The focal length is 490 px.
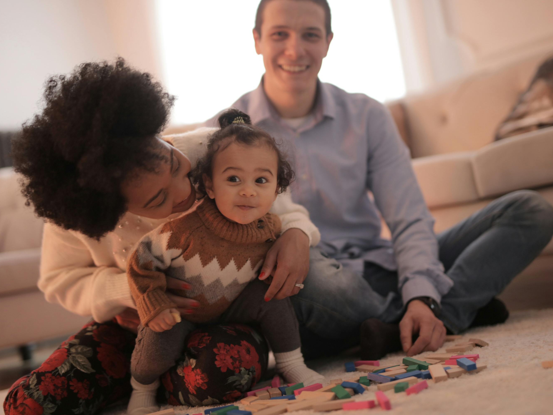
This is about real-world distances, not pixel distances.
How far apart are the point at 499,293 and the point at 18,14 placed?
14.0ft

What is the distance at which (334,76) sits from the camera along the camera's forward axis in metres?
3.96

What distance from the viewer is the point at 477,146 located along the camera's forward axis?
96.5 inches

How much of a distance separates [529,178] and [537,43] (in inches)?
90.6

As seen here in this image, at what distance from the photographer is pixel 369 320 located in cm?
110

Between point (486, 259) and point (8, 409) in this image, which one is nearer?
point (8, 409)

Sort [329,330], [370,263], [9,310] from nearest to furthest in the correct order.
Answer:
[329,330] → [370,263] → [9,310]

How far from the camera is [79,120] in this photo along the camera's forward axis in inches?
31.8

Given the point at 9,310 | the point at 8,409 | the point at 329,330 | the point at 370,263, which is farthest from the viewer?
the point at 9,310

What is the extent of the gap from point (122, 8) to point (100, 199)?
4222mm

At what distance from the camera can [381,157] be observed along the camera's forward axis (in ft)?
4.65

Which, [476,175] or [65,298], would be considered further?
[476,175]

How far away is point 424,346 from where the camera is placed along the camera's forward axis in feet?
3.49

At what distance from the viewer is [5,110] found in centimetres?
395

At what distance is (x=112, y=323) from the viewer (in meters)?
1.19

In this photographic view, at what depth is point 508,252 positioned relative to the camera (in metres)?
1.22

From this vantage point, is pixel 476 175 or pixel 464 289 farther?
pixel 476 175

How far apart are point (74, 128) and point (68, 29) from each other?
4.10m

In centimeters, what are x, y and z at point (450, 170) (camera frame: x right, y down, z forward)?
(69, -15, 195)

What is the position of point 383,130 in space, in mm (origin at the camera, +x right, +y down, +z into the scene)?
(308, -221, 1423)

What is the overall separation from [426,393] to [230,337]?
395 mm

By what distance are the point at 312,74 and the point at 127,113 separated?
679 millimetres

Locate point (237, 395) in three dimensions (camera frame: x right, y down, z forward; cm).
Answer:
(-8, 36, 94)
